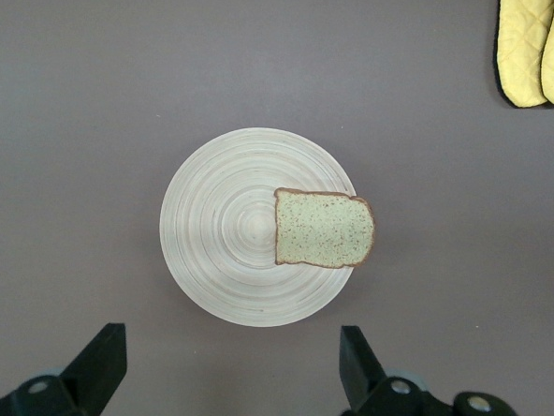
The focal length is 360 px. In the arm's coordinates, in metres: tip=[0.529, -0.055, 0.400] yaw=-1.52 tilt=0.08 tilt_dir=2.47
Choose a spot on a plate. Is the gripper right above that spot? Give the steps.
Plate: at (218, 210)
Where the gripper would land: (264, 198)
Error right in the image: about -0.071 m
Error up in the image: about -0.017 m
Image right, in the arm's axes = (cos(yaw), sin(yaw)) = (cos(-1.52), sin(-1.52)) = (0.051, -0.999)
Image up, in the arm's axes = (-sin(yaw), cos(yaw)) = (0.999, 0.051)
Move = error right * image right + error up * image up = -0.071 * (0.051, -0.999) + (-0.017) * (0.999, 0.051) = (-0.021, 0.070) m
Goal = tip + move = (0.529, -0.055) + (-0.021, 0.070) = (0.508, 0.015) m
Distance to move = sqrt((-0.021)^2 + 0.070^2) = 0.073 m
Lined up (within 0.02 m)? 0.073 >= 0.02, so no
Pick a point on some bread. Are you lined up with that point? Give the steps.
Bread: at (326, 229)
Where the gripper would land: (264, 198)
Error right in the image: about 0.089 m
Error up in the image: about -0.040 m
Image right, in the arm's axes = (cos(yaw), sin(yaw)) = (cos(-1.52), sin(-1.52)) = (0.051, -0.999)
Image up, in the arm's axes = (-sin(yaw), cos(yaw)) = (0.999, 0.051)
Move = error right * image right + error up * image up = 0.089 * (0.051, -0.999) + (-0.040) * (0.999, 0.051) = (-0.035, -0.091) m
Goal = tip + move = (0.529, -0.055) + (-0.035, -0.091) = (0.494, -0.146) m
Distance to move = sqrt((-0.035)^2 + (-0.091)^2) = 0.097 m
Lined up (within 0.02 m)? 0.097 >= 0.02, so no
